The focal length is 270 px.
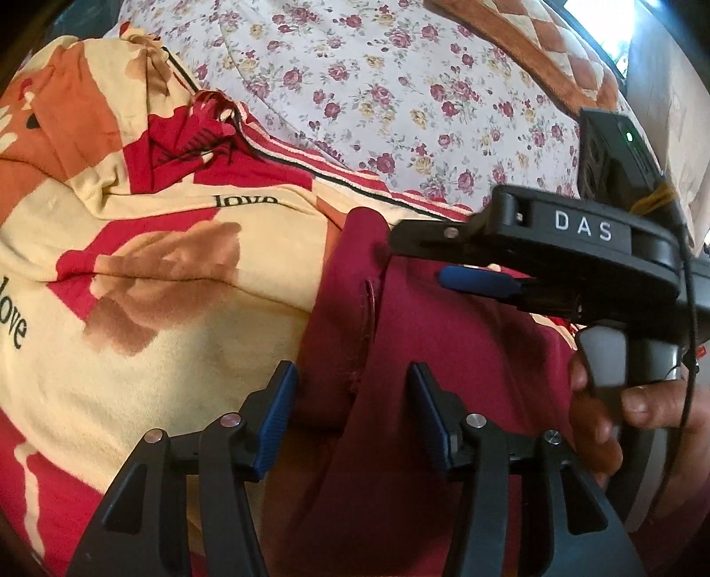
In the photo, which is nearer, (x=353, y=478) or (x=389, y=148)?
(x=353, y=478)

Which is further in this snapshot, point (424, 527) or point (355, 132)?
point (355, 132)

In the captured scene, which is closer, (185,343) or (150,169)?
(185,343)

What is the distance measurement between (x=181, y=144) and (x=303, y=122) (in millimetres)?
144

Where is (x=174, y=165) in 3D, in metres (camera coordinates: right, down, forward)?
(-0.176, -0.128, 0.199)

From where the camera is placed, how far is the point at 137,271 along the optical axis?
12.3 centimetres

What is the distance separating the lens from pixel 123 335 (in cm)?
9.9

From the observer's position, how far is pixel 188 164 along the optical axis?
8.21 inches

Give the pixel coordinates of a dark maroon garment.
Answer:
[444,355]

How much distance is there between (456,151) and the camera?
0.303 m

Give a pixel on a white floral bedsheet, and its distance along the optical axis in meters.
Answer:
(399, 89), 0.272 meters

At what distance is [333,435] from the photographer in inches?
4.19

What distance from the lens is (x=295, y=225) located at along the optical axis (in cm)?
21.2

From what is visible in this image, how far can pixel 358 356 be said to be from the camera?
0.404 feet

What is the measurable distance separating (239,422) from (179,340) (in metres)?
0.063

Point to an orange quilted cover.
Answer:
(554,49)

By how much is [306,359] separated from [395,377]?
0.042 m

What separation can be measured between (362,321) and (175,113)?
0.292m

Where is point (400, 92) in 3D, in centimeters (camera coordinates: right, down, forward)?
(5.8, -26.2, 27.4)

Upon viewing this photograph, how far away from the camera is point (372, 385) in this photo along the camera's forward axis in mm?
110
